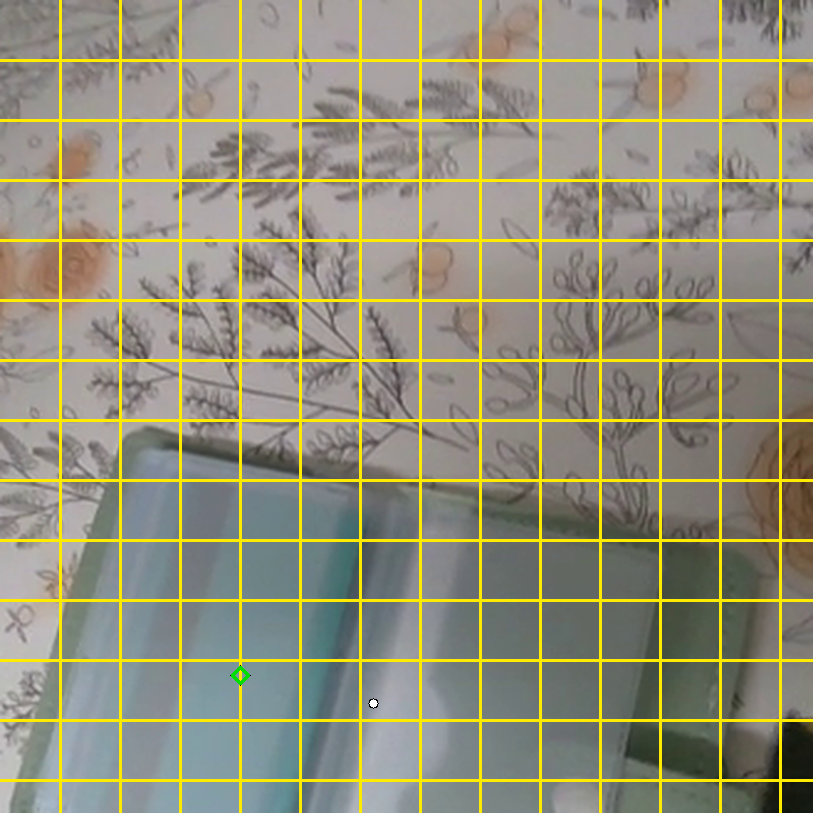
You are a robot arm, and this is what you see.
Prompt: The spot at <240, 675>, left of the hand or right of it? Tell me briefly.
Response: Pretty sure it's left.

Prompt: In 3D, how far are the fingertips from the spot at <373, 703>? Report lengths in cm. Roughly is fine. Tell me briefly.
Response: roughly 12 centimetres

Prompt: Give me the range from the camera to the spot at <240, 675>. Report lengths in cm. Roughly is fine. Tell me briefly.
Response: Depth: 22 centimetres.

